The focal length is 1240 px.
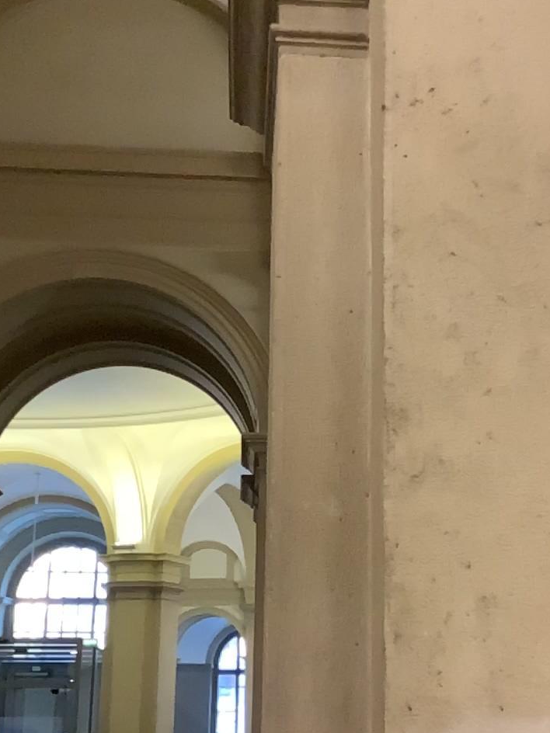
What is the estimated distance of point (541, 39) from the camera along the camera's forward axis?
2223mm

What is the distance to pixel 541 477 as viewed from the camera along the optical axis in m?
2.00

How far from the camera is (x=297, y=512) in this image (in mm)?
2153

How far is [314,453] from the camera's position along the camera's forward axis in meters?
2.19

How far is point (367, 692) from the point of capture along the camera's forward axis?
6.83 feet

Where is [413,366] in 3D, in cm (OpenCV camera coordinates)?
(23, 0, 205)

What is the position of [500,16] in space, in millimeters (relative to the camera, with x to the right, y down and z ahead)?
(405, -625, 2229)

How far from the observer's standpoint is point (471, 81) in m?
2.19

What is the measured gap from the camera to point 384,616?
2005 mm

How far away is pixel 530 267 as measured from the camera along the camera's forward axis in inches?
82.8

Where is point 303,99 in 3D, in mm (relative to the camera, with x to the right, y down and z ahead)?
(54, -509, 2387)

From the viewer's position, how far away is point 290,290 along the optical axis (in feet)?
7.44
